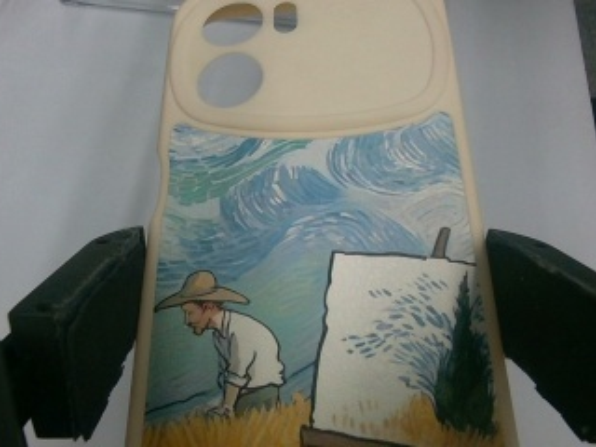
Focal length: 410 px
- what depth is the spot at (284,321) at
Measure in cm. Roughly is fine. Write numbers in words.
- eight centimetres
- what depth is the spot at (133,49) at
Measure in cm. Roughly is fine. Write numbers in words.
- twenty-eight centimetres
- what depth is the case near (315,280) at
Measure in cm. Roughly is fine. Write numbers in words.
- eight centimetres
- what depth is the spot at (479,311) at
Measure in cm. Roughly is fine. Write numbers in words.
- eight centimetres
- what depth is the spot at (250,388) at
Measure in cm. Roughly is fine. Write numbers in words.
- seven centimetres
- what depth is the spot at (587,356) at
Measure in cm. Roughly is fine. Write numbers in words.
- six centimetres
